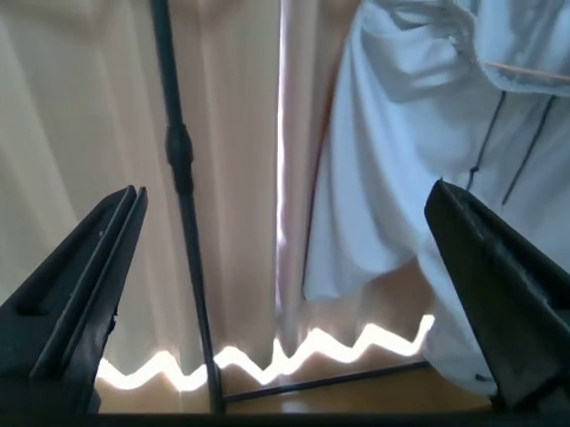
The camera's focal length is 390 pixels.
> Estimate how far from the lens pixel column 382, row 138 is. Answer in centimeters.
64.1 cm from the camera.
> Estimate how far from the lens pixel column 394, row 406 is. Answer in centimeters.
105.3 cm from the camera.
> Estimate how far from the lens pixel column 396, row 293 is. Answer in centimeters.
104.9 cm from the camera.
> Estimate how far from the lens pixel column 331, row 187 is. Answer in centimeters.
75.2 cm from the camera.
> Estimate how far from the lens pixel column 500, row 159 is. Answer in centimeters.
56.1 cm from the camera.
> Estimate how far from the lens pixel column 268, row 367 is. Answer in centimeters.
110.3 cm from the camera.
